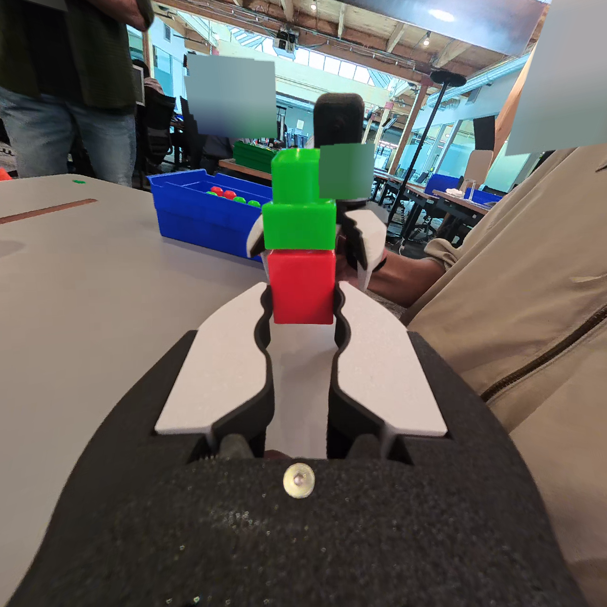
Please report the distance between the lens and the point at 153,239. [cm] Around 46.5cm.
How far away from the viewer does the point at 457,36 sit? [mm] 3151mm from the camera.
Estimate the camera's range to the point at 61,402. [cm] The point at 61,402 sits about 19.8cm away.
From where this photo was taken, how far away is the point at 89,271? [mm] Looks like 344mm.
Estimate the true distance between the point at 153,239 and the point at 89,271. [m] Roughly 0.142m.
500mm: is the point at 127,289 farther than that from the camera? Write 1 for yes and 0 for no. 0
